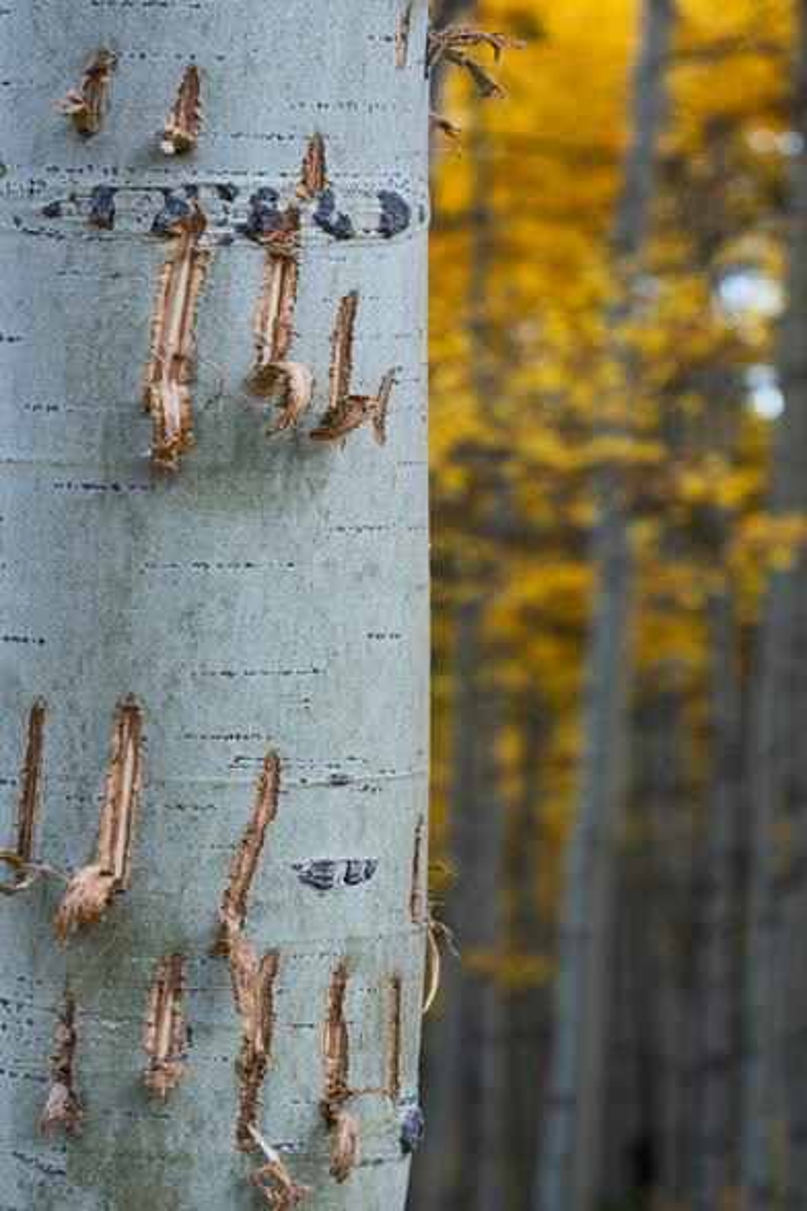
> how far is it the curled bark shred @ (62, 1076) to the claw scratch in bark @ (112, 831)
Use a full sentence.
The vector from the curled bark shred @ (62, 1076) to the claw scratch in bark @ (112, 831) has a length of 4.4 inches.
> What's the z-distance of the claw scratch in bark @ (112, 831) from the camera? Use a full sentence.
In camera coordinates, the claw scratch in bark @ (112, 831) has a depth of 33.7 inches.
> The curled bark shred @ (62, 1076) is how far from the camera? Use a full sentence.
The distance between the lens and the curled bark shred @ (62, 1076) is 33.6 inches.
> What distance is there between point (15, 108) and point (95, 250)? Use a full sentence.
The actual distance between point (15, 108) and point (95, 250) is close to 3.2 inches.
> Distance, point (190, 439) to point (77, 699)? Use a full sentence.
In the real scene, point (190, 439) and point (77, 699) are separated by 5.1 inches, point to point.
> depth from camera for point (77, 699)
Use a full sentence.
The camera sees point (77, 699) at a depth of 33.8 inches.
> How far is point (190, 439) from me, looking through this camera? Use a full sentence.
The camera depth at point (190, 439) is 33.5 inches.
